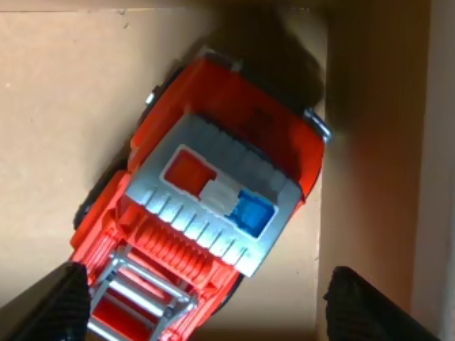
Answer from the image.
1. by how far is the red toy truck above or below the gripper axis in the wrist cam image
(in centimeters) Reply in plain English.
Just 0.9 cm up.
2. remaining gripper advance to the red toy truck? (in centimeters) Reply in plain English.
2.1 cm or so.
